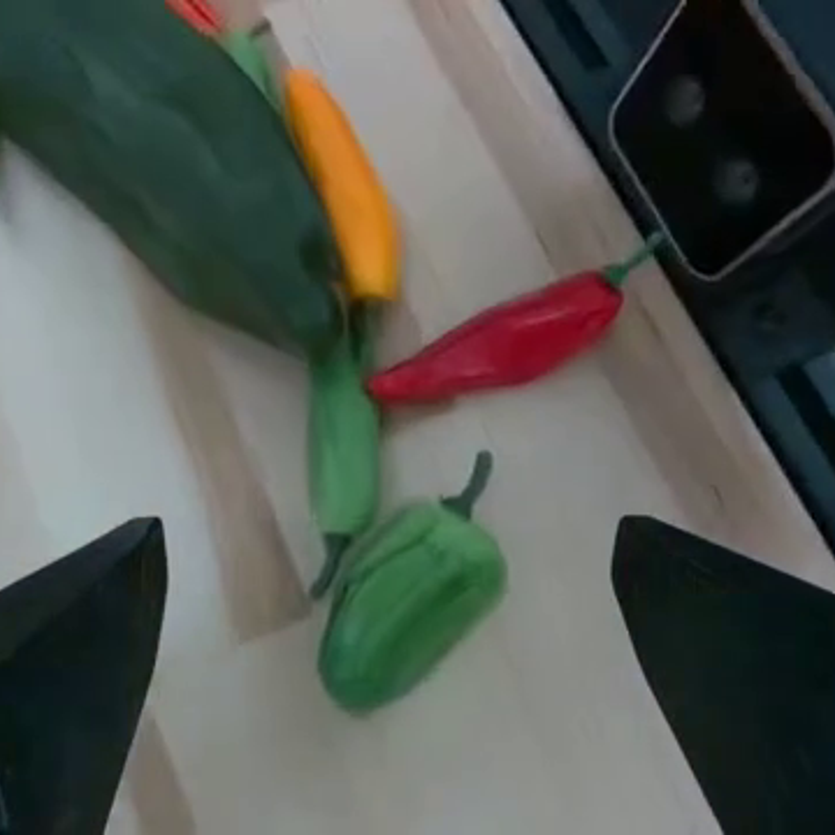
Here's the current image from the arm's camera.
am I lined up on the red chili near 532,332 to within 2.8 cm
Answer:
No.
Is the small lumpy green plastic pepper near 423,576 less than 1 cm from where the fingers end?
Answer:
No.
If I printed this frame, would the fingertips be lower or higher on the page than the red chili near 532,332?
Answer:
Lower.
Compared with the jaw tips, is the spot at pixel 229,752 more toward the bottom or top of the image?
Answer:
Bottom.
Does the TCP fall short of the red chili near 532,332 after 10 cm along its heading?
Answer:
No.
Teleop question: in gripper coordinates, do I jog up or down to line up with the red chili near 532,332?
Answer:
Up.
